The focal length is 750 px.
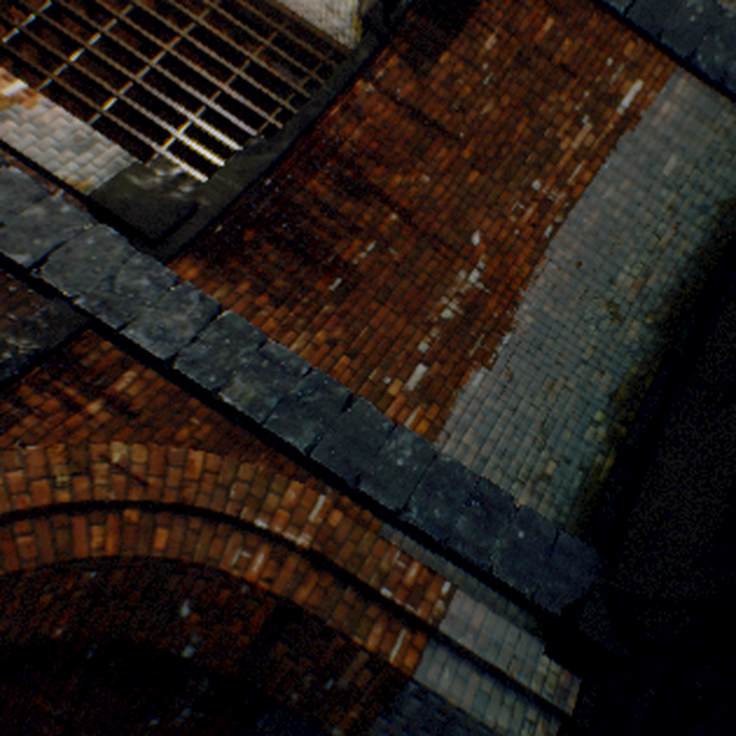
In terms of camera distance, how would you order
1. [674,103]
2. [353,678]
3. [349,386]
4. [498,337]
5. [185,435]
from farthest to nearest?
[674,103]
[498,337]
[349,386]
[185,435]
[353,678]

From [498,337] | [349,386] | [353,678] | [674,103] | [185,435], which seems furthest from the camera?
[674,103]

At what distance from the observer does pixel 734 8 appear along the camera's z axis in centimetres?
703

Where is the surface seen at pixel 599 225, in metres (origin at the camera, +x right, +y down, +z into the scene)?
(2.32, -1.41, 7.08)

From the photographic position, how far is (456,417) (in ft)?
20.4

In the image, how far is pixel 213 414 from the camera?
566 centimetres

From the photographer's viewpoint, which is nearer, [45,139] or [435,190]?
[45,139]

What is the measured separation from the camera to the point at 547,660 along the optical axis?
5198 mm

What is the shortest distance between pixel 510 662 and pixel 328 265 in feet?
11.6

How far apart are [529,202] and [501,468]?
105 inches

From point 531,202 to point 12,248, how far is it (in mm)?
4313

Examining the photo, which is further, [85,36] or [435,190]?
[85,36]

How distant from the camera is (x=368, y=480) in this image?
5502 mm

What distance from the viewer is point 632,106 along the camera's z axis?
23.6ft

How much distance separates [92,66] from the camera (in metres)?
12.5

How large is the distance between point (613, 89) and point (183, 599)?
6.02 meters

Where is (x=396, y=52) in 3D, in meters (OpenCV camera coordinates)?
(0.33, -3.10, 7.32)

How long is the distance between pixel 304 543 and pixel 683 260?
461 cm

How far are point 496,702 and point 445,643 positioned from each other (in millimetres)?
517

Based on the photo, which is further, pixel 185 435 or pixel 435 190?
pixel 435 190

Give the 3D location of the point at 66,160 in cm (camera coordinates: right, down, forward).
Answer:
(-228, -164, 634)

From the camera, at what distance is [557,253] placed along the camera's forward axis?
6989 millimetres

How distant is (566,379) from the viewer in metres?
6.59
